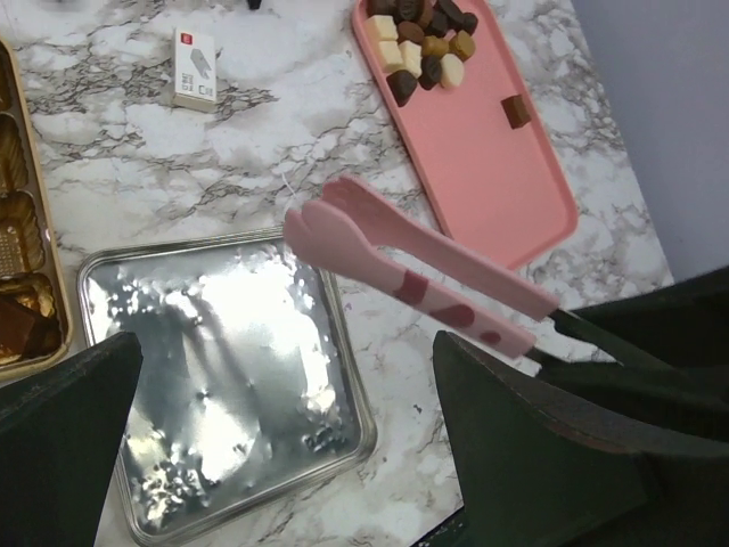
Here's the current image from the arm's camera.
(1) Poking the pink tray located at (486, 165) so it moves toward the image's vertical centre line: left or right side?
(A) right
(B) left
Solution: (A) right
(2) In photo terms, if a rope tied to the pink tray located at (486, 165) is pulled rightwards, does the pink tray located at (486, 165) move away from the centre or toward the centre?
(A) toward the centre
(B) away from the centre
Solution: (B) away from the centre
